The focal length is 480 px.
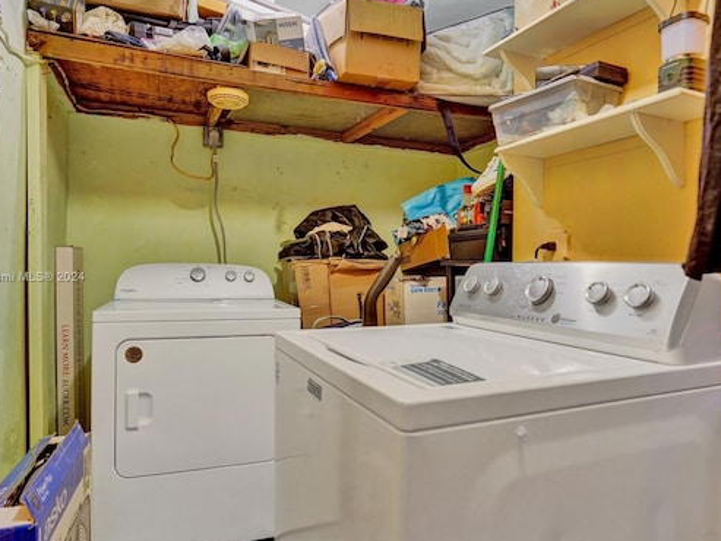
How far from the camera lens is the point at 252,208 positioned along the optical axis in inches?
112

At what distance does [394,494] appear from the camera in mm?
642

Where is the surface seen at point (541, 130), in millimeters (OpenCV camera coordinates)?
(568, -436, 1506)

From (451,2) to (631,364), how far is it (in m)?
2.29

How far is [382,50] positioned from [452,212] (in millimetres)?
768

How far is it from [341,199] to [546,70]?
1.71 metres

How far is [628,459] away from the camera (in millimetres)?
766

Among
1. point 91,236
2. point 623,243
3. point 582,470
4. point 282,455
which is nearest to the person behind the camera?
point 582,470

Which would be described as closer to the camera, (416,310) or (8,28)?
(8,28)

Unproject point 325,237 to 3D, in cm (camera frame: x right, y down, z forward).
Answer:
(-19, -18, 263)

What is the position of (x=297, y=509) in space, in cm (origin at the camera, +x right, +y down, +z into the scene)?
(-14, 53, 106)

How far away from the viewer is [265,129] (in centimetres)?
285

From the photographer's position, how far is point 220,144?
9.07 feet

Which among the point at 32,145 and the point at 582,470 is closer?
the point at 582,470

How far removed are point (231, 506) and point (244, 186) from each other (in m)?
1.71

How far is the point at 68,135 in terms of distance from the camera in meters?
2.50

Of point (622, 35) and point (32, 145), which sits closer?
point (622, 35)

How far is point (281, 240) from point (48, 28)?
4.88 ft

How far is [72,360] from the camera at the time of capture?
2.06 metres

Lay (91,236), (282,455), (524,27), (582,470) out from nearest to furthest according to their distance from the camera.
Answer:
(582,470), (282,455), (524,27), (91,236)

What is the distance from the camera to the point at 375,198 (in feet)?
10.2

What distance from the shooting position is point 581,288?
1074mm

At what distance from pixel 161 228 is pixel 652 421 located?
251 cm
